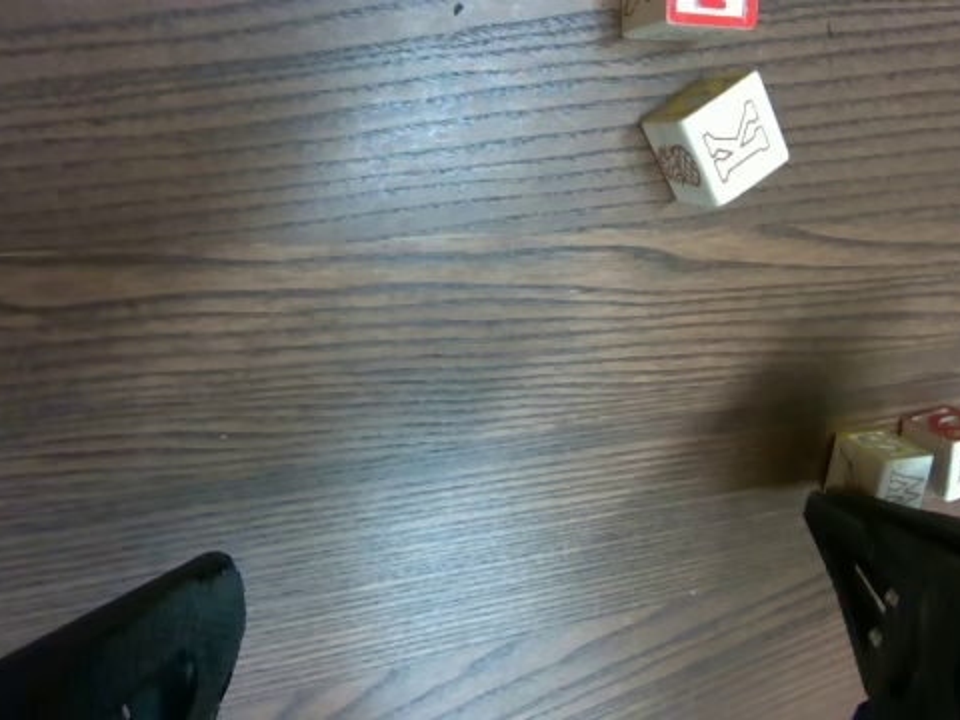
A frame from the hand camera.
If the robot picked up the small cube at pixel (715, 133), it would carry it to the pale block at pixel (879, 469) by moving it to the right in the frame.
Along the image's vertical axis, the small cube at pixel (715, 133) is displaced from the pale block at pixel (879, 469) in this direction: up.
